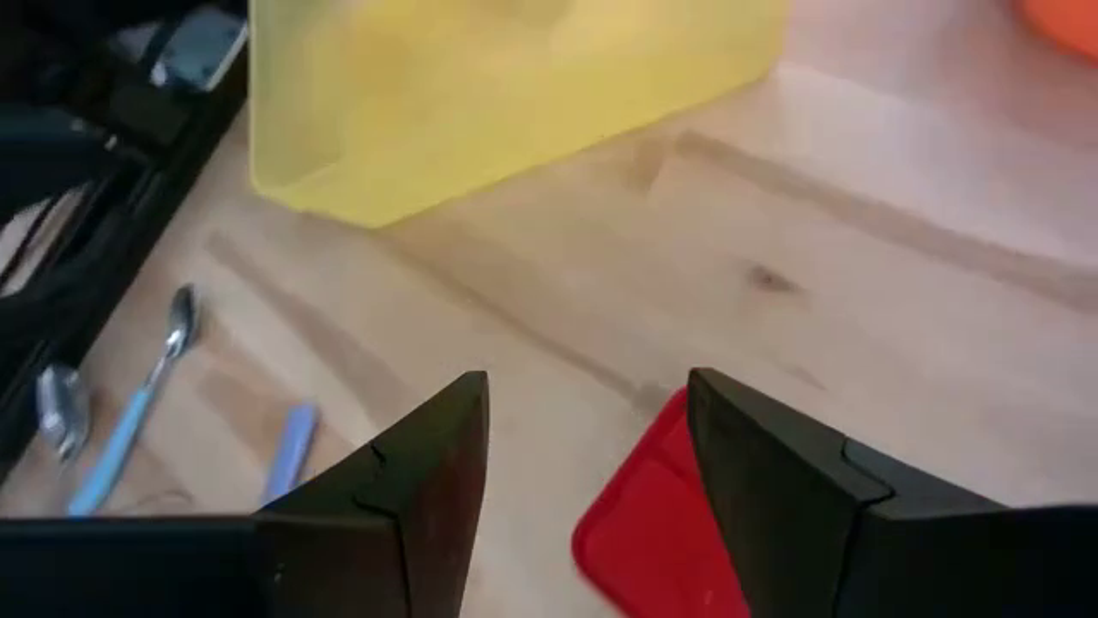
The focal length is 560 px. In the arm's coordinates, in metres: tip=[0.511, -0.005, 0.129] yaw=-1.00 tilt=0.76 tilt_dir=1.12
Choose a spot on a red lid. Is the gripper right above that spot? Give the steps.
Red lid: at (661, 517)
Going straight down, the gripper lands at: (669, 418)
Offset right in the picture ≈ -0.003 m
Offset up in the picture ≈ -0.027 m
Picture right, in the arm's axes = (cos(yaw), sin(yaw)) = (cos(-1.00), sin(-1.00)) = (0.540, -0.841)
Picture up, in the arm's axes = (-sin(yaw), cos(yaw)) = (0.841, 0.540)
Move = offset right × picture right + offset up × picture up = -0.003 × (0.540, -0.841) + (-0.027) × (0.841, 0.540) = (-0.024, -0.012) m
Goal = tip + move = (0.511, -0.005) + (-0.024, -0.012) = (0.487, -0.017) m
Length of the move = √((-0.024)² + (-0.012)²) = 0.027 m
Lined up (within 0.02 m)? 0.027 ≥ 0.02, so no
